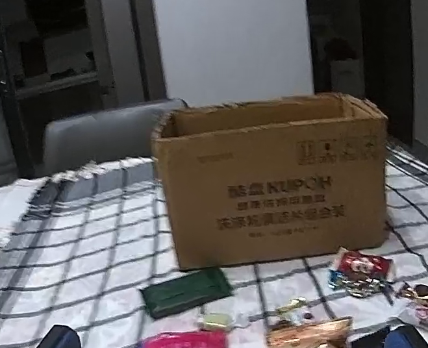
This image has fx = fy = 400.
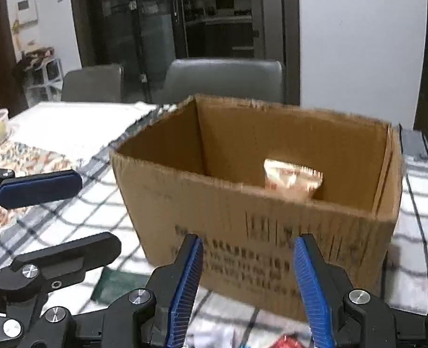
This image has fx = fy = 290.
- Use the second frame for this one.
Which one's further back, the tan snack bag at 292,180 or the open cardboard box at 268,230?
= tan snack bag
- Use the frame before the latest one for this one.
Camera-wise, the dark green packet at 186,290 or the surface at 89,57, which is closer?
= dark green packet at 186,290
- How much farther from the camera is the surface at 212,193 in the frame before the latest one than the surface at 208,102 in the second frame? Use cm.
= 6
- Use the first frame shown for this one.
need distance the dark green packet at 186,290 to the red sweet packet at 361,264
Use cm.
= 18
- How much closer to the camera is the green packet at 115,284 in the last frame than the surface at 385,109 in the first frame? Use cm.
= 295
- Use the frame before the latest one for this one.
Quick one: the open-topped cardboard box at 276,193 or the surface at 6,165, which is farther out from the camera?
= surface at 6,165
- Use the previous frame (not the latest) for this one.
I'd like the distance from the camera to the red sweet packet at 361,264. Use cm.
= 37
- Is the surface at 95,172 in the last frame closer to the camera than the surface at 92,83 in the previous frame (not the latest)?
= yes
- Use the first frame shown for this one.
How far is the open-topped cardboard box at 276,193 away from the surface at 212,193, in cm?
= 6
